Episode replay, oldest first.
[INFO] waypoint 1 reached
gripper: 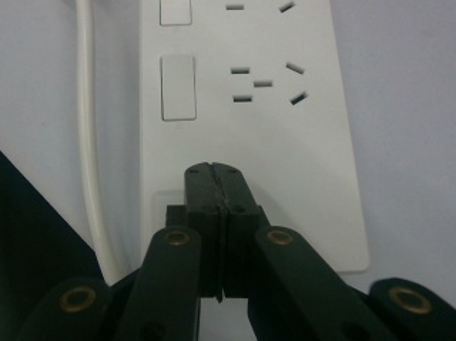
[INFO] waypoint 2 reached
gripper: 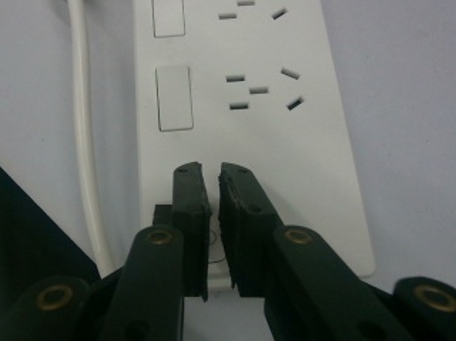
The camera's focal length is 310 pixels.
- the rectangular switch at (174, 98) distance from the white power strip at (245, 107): 3 cm
